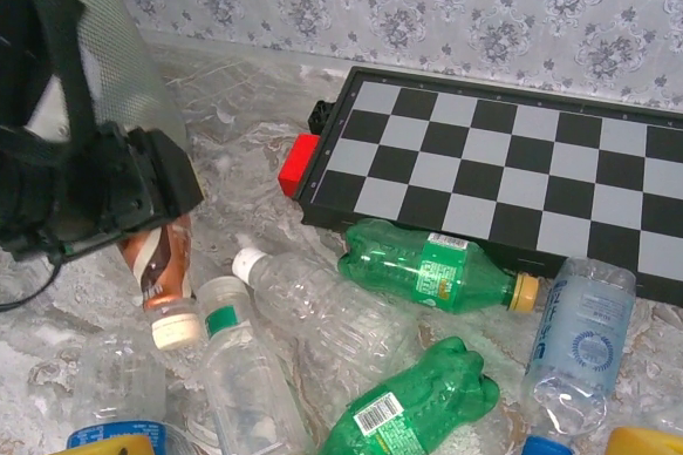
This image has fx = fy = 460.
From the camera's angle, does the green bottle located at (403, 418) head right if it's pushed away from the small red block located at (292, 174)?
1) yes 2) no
1
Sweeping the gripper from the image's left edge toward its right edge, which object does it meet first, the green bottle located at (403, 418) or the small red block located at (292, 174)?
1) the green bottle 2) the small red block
2
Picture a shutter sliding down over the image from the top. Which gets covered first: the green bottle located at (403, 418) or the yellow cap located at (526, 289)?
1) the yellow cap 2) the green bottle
1
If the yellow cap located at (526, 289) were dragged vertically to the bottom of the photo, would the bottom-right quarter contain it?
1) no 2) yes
2
